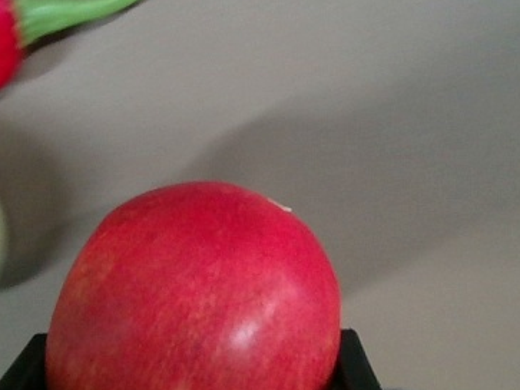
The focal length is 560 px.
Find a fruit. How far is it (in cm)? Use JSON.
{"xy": [194, 337], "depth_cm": 11.4}
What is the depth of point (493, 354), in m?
0.236
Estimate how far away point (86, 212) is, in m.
0.203
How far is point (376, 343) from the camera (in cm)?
22.9
